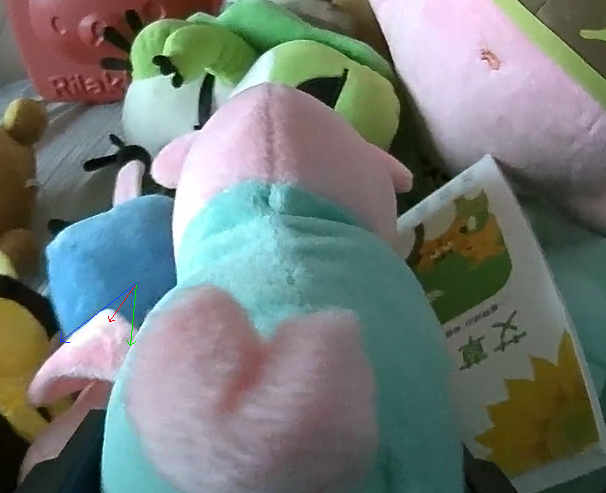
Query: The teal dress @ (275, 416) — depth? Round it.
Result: I'd estimate 6 cm.
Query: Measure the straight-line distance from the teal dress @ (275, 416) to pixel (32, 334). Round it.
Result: They're about 19 cm apart.
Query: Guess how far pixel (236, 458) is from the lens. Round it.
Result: Close to 6 cm.
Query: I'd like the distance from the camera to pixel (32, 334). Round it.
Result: That's 19 cm.
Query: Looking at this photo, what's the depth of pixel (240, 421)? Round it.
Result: That's 6 cm.
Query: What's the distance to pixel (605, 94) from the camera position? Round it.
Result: Somewhere near 14 cm.
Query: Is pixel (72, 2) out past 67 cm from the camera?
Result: no
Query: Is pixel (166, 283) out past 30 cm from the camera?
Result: no
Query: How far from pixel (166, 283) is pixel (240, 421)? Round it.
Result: 13 cm or so.
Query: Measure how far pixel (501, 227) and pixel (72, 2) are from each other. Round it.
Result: Somewhere around 38 cm.
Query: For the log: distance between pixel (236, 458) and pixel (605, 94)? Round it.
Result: Estimated: 18 cm.
